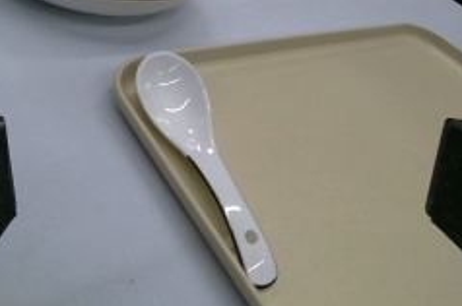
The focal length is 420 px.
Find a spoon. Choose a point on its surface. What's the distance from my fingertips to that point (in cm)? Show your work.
Where the fingertips would meet: at (214, 131), depth: about 11.2 cm
Spoon: at (202, 148), depth: about 21.9 cm
Forward = object depth - fingertip depth = 21.9 - 11.2 = 10.7 cm
Right of the fingertips: about 0.4 cm
Down from the fingertips: about 1.0 cm
Straight-line distance = sqrt(forward^2 + right^2 + down^2) = sqrt(10.7^2 + 0.4^2 + 1.0^2) = 10.8 cm
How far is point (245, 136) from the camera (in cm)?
24.9
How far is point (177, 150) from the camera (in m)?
0.22
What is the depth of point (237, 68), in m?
0.30
